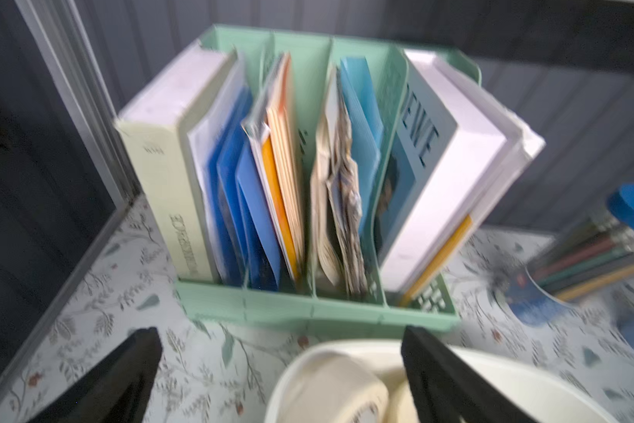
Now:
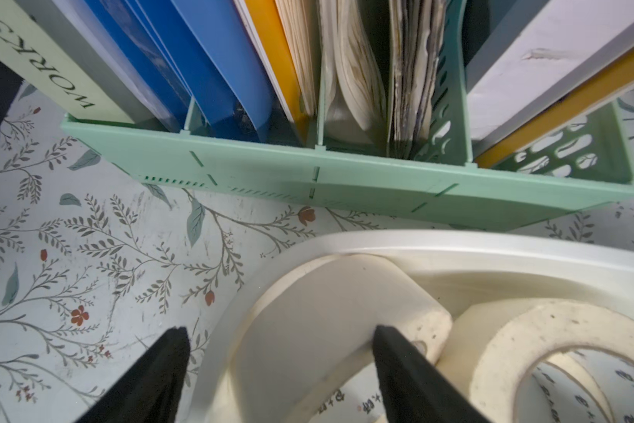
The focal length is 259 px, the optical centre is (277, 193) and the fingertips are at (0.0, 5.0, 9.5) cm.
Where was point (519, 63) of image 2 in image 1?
[396, 259]
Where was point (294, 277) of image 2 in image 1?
[310, 375]
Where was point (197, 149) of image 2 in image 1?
[248, 297]
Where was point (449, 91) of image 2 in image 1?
[372, 267]
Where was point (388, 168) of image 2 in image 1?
[349, 308]
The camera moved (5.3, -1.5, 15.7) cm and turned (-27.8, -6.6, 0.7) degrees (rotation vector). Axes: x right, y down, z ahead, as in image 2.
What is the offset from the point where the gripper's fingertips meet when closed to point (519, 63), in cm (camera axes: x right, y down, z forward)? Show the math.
Same point in image 1: (396, 259)
Lens distortion: small
Without the rotation = (396, 259) rotated by (27.8, 6.6, -0.7) degrees = (434, 129)
Shift in x = 434 − 519 = -85 px
Pixels from centre = 434 − 277 = 157 px
Depth = (focal length × move right − pixels from centre × move ahead) ÷ shift = (259 × 5.3 − 157 × 15.7) ÷ (-85) = (1372.7 − 2464.9) ÷ (-85) = -1092.2 ÷ (-85) = 12.8 cm
Right of the camera ≈ 12.0 cm
Down from the camera ≈ -6.0 cm
Offset = (right, down, depth) − fingertips = (12.0, -6.0, 12.8) − (0.0, 5.0, 9.5) = (12.0, -11.0, 3.3) cm
Is that point where the fingertips would close? no
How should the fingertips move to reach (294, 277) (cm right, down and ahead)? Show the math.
Same point in image 1: (310, 375)
Lens distortion: small, but non-square pixels can throw off triangulation
Estimated depth ≈ 12.2 cm
Right of the camera ≈ 0.8 cm
Down from the camera ≈ 3.7 cm
Offset = (right, down, depth) − fingertips = (0.8, 3.7, 12.2) − (0.0, 5.0, 9.5) = (0.8, -1.3, 2.7) cm
Is that point where the fingertips would close? no
